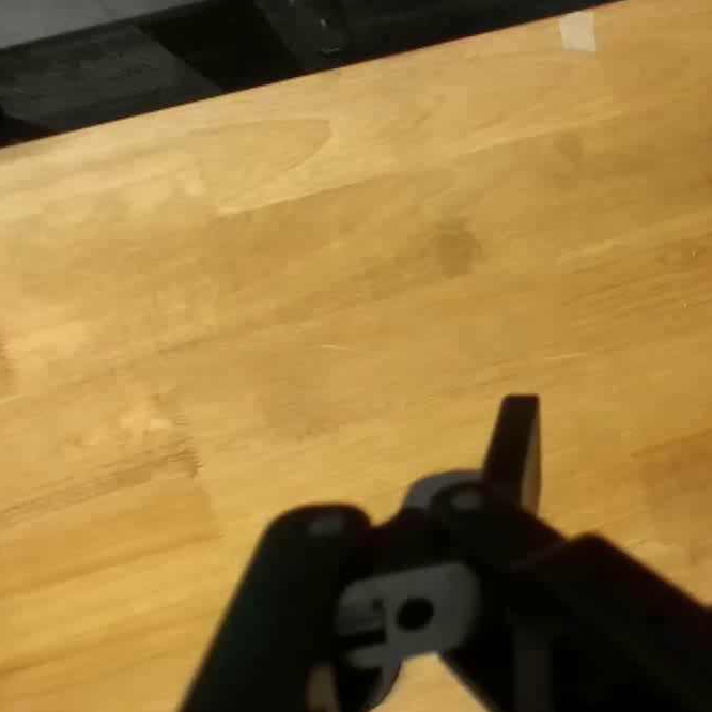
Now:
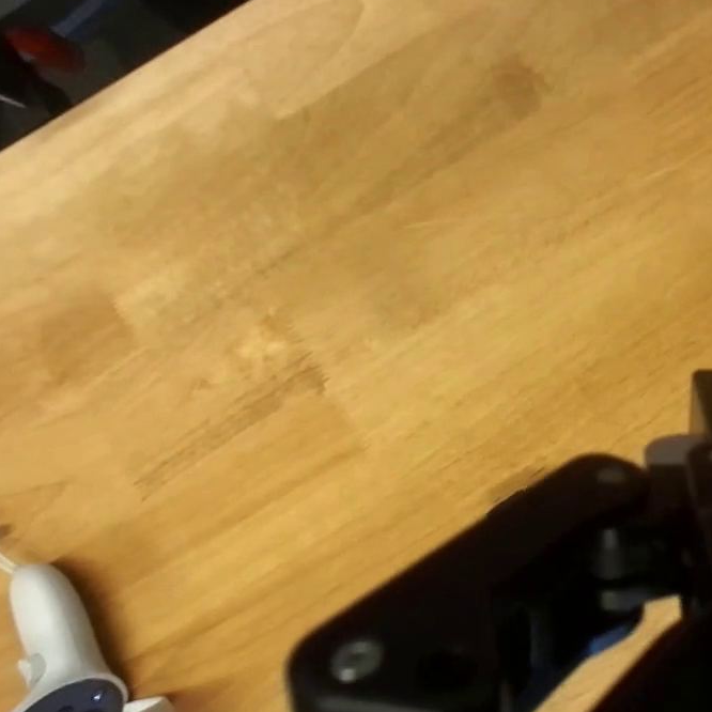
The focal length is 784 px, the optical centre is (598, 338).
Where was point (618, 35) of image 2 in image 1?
[559, 227]
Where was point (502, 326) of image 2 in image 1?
[382, 457]
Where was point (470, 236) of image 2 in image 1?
[375, 370]
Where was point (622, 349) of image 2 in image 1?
hidden
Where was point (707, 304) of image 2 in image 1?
[569, 480]
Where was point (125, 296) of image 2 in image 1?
[16, 341]
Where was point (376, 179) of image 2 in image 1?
[300, 295]
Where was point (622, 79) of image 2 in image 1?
[551, 267]
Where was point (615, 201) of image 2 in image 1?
[514, 372]
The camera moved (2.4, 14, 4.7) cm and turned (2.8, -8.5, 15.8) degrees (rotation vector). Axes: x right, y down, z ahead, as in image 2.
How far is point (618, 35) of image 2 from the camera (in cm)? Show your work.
Same point in image 1: (559, 227)
Lens distortion: small
Without the rotation = (559, 227) rotated by (-2.8, 8.5, -15.8) degrees = (651, 264)
Parallax in y = 264 - 35 = 229 px
Pixels from centre = 264 - 338 = -74 px
Depth = (focal length · move down - pixels from centre · move ahead) / parallax = (784 · 14 - (-74) · 4.7) / 229 = (10976 - (-347.8)) / 229 = 11323.8 / 229 = 49.4 cm
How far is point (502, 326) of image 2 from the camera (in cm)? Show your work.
Same point in image 1: (382, 457)
Lens distortion: small
Without the rotation = (382, 457) rotated by (-2.8, 8.5, -15.8) degrees = (545, 530)
Parallax in y = 530 - 326 = 204 px
Pixels from centre = 530 - 338 = 192 px
Depth = (focal length · move down - pixels from centre · move ahead) / parallax = (784 · 14 - 192 · 4.7) / 204 = (10976 - 902.4) / 204 = 10073.6 / 204 = 49.4 cm
